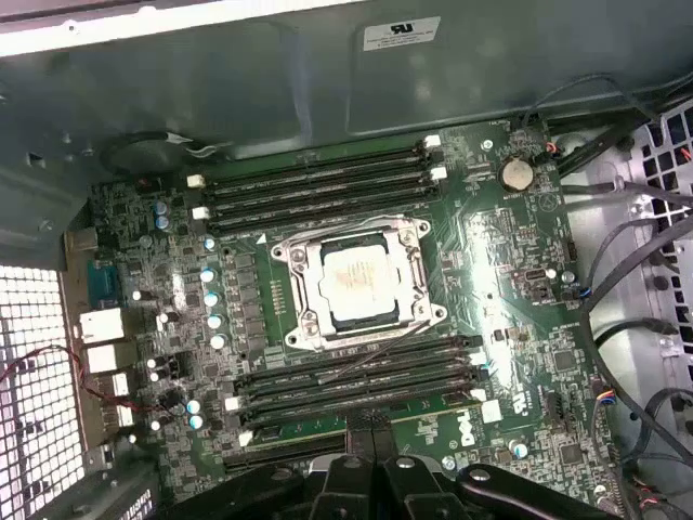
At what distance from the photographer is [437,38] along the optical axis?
7.17 inches

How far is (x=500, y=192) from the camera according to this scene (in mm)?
288

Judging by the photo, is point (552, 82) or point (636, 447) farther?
point (636, 447)

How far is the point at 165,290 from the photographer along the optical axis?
275mm

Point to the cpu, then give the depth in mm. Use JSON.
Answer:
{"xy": [357, 280], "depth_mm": 271}

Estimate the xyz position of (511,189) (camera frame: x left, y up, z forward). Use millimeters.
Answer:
(-111, 50, 284)

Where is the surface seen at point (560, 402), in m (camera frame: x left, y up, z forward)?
(-0.136, -0.087, 0.269)

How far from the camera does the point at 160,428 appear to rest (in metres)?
0.261

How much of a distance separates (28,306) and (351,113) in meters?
0.189

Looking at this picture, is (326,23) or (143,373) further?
(143,373)

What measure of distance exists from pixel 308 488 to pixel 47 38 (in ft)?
0.522

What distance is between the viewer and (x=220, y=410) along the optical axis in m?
0.265

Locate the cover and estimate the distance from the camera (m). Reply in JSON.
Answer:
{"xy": [312, 309], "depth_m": 0.271}

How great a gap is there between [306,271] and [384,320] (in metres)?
0.058

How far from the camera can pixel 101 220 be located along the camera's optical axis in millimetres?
274

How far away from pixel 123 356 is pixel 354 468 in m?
0.193

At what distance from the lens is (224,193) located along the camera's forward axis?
11.01 inches

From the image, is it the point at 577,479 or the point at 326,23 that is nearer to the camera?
the point at 326,23

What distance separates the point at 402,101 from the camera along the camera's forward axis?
0.231 m
